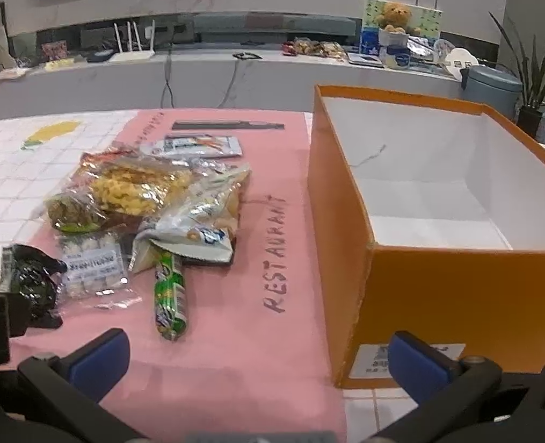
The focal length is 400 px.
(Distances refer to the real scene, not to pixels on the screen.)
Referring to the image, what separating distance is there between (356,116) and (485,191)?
7.02 inches

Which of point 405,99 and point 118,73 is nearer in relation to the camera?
point 405,99

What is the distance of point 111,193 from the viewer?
0.337 m

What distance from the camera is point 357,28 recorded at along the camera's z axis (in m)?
1.727

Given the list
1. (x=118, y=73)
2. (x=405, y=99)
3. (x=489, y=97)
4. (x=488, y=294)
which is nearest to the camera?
(x=488, y=294)

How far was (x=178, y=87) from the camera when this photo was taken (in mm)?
1619

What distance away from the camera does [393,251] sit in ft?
0.583

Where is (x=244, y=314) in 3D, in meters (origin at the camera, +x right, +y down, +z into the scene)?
(-0.021, 0.069, 0.295)

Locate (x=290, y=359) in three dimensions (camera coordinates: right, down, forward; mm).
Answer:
(12, 93, 262)

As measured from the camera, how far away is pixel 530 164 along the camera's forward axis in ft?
1.102

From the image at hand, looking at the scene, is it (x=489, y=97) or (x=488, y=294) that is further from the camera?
(x=489, y=97)

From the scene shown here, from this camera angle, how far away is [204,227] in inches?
12.54

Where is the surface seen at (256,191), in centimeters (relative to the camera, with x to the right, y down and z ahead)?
(-1.8, -3.4, 45.2)

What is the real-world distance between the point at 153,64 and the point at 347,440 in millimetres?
1655

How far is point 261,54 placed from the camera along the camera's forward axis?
65.80 inches

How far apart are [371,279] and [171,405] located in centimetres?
14.5

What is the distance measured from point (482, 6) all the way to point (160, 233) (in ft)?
6.602

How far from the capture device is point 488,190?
0.425 metres

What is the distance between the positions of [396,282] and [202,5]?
1831 millimetres

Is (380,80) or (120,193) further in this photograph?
(380,80)

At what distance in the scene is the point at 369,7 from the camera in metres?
1.635

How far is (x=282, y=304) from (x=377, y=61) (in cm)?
162.3

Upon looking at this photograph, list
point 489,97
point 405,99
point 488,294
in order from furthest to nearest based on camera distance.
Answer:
point 489,97
point 405,99
point 488,294
